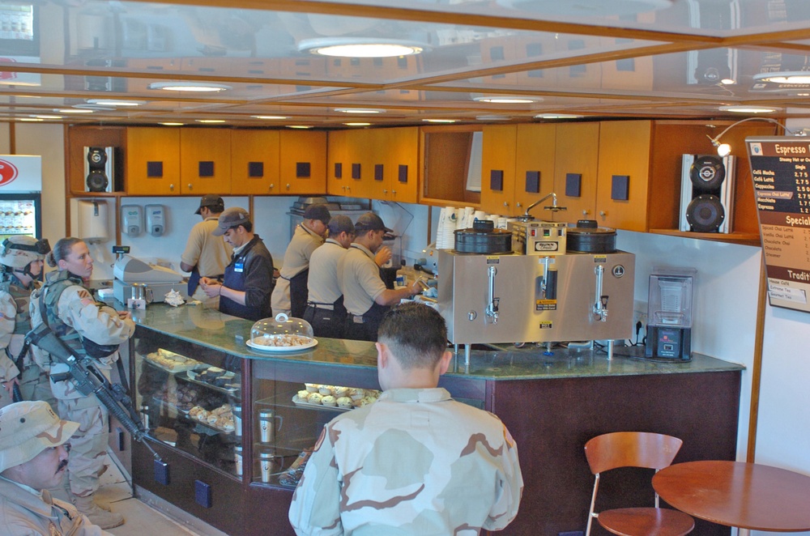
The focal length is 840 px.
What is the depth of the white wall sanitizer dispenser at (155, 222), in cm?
823.4
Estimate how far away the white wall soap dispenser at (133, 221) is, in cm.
807.8
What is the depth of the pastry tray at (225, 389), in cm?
460.2
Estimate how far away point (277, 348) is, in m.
4.184
